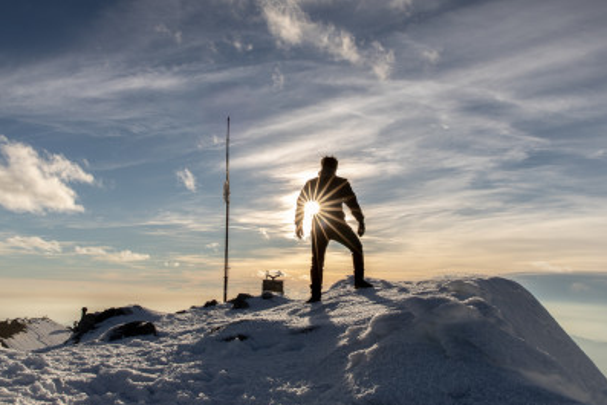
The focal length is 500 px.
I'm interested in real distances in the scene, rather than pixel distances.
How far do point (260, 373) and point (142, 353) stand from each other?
2472mm

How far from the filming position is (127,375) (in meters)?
6.00

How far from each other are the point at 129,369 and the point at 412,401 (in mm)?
3780

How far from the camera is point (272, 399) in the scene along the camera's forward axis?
5116mm

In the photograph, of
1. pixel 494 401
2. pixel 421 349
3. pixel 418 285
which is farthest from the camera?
pixel 418 285

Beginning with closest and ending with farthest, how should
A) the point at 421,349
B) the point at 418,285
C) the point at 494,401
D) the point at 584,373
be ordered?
the point at 494,401 → the point at 421,349 → the point at 584,373 → the point at 418,285

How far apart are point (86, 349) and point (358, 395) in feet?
17.8

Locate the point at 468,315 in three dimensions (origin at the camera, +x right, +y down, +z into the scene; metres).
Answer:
(1.73, 1.20, 5.30)

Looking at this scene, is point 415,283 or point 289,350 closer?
point 289,350

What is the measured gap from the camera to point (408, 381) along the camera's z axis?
4.42m

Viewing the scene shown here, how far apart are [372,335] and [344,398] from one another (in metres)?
1.20

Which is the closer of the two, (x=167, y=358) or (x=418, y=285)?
(x=167, y=358)

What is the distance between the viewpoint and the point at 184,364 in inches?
260

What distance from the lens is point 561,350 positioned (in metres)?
6.59

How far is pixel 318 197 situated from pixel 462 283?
3705 mm

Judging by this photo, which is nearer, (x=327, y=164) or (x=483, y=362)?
(x=483, y=362)

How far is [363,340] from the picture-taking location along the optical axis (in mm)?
5615

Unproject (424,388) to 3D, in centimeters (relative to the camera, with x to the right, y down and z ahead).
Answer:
(102, 159, 429)

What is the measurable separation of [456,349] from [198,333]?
5221 millimetres

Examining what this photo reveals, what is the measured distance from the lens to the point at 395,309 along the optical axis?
6.11 meters

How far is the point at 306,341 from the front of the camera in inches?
268

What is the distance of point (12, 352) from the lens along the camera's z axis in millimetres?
7279

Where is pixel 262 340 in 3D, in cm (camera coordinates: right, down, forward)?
(-61, 204, 735)
